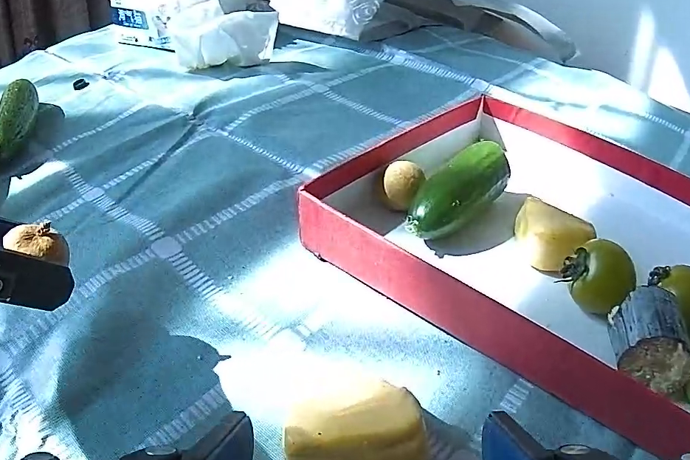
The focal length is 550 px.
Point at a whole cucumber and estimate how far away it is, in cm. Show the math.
Pixel: (474, 179)
Opposite edges: (439, 169), (478, 216)
Size in pixels = sqrt((478 - 439)^2 + (216 - 169)^2) = 61 px
Physical size ≈ 3.1 cm
Distance = focal length * physical size / size in pixels = 550 * 3.1 / 61 = 28.0 cm
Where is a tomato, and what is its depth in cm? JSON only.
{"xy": [601, 273], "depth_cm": 23.3}
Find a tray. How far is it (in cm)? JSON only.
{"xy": [530, 340], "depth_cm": 20.6}
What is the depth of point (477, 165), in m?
0.285
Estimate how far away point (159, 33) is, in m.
0.496
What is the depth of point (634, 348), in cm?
20.3
